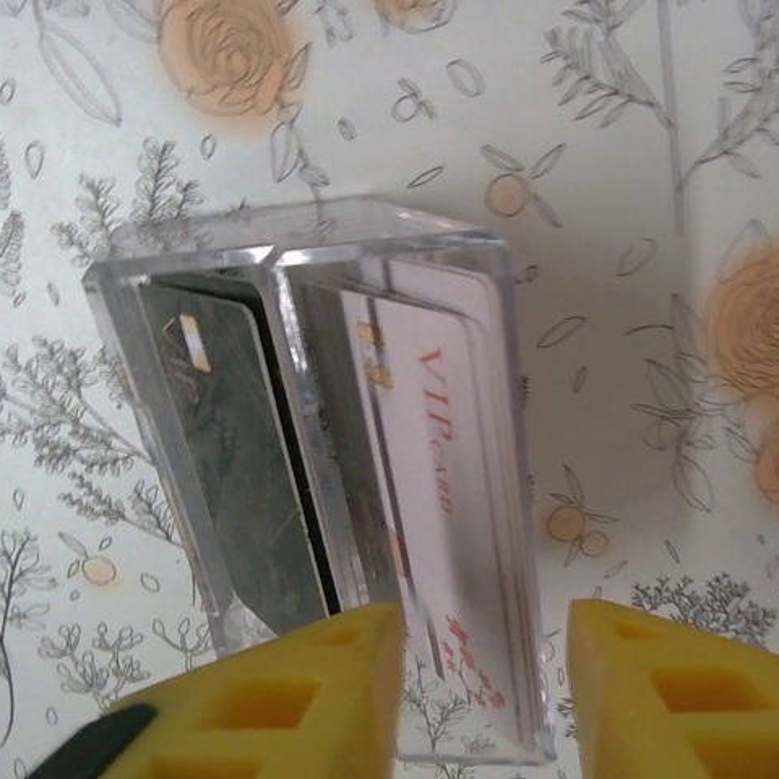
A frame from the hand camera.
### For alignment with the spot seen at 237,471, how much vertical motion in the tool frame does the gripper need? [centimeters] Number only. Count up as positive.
0.6

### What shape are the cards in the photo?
They are rectangular with rounded corners.

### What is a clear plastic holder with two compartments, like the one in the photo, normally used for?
It is normally used for storing and organising small flat items so they stay upright and easy to reach.

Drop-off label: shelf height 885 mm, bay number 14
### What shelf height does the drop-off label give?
885 mm

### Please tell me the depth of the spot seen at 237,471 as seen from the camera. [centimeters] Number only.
12.1

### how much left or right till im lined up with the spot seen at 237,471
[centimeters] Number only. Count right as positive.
-4.7

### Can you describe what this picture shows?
A clear plastic holder with dark and pale VIP cards sits on a white surface patterned with flowers and leaves, with two yellow gripper fingers at the bottom edge.

